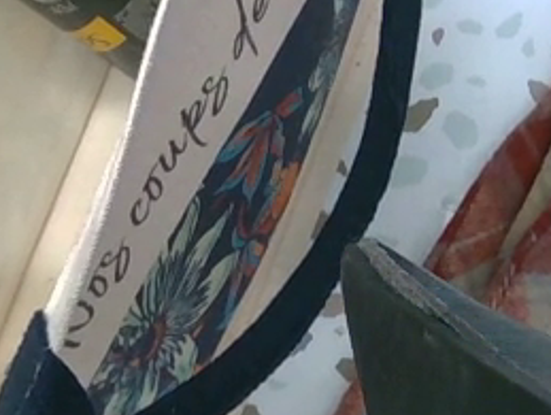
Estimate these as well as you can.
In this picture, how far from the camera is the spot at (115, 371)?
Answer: Roughly 19.5 centimetres.
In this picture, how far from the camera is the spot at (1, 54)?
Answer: Roughly 37.8 centimetres.
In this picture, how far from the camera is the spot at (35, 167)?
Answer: Roughly 41.9 centimetres.
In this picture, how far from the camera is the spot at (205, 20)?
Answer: Roughly 18.7 centimetres.
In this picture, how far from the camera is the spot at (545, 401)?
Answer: Roughly 8.0 centimetres.
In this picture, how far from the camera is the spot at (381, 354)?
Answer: Roughly 12.8 centimetres.
